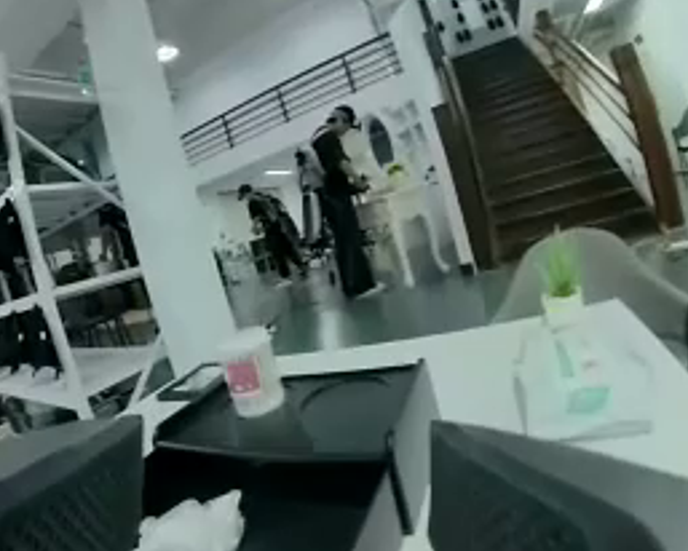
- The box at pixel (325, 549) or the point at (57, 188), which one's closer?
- the box at pixel (325, 549)
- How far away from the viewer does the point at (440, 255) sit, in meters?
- 3.499 meters
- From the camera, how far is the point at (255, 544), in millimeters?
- 267 millimeters
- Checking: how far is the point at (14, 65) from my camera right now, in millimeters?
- 2042 millimeters
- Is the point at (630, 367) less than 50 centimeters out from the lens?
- yes
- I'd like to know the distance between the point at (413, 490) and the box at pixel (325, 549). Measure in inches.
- 3.0 inches
